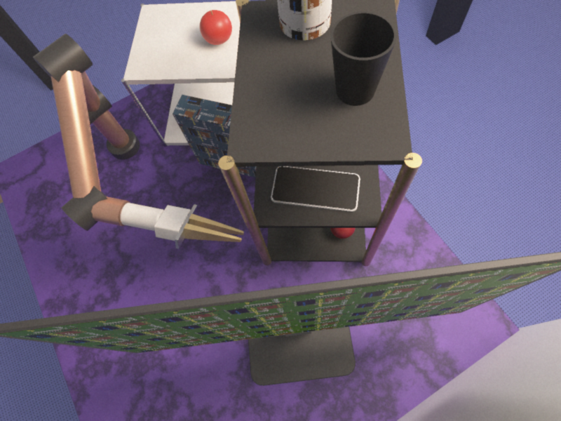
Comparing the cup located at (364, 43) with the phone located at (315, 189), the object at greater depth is the phone.
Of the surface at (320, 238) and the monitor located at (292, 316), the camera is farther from the surface at (320, 238).
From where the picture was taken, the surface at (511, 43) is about 210 centimeters away.
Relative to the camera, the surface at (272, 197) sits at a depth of 70 centimeters.
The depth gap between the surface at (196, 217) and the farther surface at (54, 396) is 88 centimeters.
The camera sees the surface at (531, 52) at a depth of 207 centimeters.
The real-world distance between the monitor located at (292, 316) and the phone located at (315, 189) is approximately 27 centimeters.
